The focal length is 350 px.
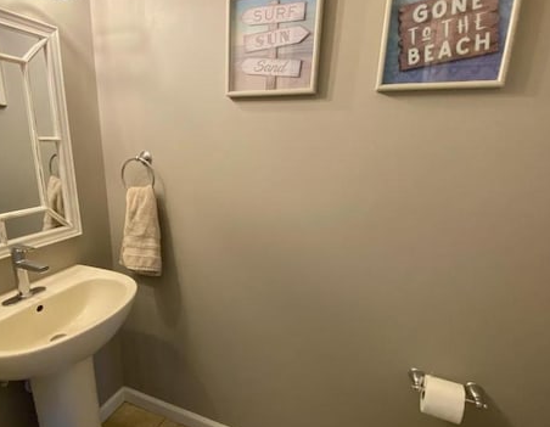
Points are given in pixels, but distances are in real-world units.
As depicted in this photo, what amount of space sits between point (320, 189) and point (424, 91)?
0.41 metres

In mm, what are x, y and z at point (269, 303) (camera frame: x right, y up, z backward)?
(-28, -363, -1362)

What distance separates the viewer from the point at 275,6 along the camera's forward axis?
115 centimetres

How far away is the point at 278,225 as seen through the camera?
130cm

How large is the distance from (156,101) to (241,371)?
1.19m

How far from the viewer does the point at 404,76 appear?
3.54ft

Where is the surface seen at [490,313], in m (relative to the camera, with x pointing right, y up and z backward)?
(0.66, -0.32, -1.13)

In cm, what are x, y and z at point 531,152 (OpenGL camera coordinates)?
(68, 16, -102)

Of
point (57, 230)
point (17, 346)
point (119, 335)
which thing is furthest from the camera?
point (119, 335)

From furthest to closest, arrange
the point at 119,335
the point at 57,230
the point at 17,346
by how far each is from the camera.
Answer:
the point at 119,335 > the point at 57,230 > the point at 17,346

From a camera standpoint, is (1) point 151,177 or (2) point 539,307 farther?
(1) point 151,177

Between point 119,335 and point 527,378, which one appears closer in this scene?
point 527,378

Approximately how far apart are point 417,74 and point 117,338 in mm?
1739

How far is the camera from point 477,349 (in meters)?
1.16

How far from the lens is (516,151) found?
1032 millimetres

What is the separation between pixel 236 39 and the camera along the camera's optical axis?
3.99ft

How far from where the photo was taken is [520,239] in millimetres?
1065

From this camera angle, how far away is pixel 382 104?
3.66 feet

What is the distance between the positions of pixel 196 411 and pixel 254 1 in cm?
176

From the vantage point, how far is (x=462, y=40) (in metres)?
1.02

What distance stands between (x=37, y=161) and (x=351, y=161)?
3.75 feet

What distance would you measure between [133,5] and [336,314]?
4.61 ft
